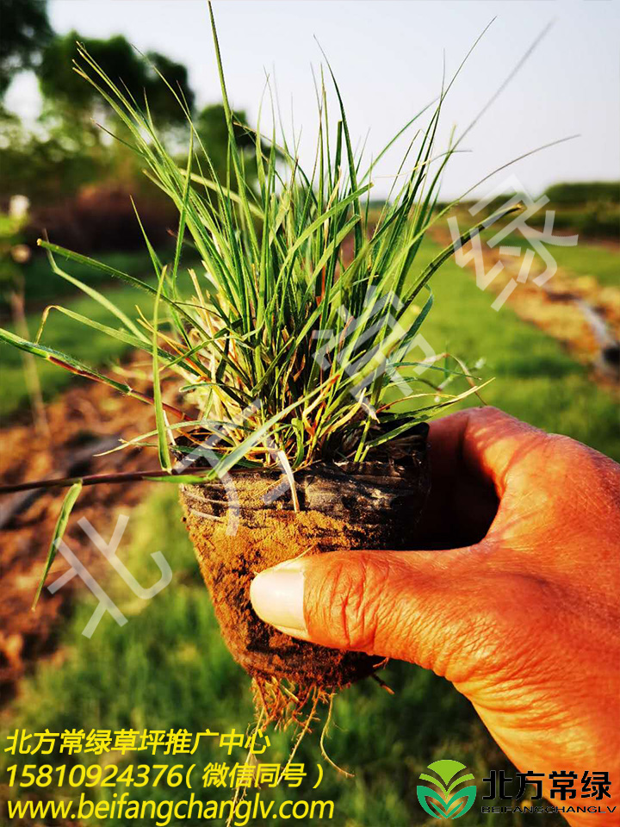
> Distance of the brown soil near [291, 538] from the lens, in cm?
roughly 20.1 cm
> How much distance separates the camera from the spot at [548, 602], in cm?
roughly 18.9 cm
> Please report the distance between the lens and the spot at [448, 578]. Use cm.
roughly 19.4 cm
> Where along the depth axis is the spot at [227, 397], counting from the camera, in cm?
roughly 20.6 cm
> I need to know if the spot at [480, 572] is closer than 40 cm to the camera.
yes
